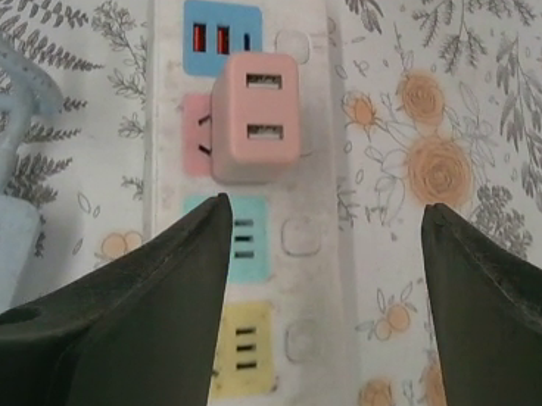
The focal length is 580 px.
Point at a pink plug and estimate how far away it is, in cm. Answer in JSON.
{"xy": [257, 97], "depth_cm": 19.7}
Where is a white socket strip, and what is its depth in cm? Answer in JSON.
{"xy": [305, 400], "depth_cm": 22.6}
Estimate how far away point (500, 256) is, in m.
0.105
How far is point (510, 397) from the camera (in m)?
0.076
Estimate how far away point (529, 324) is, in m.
0.072
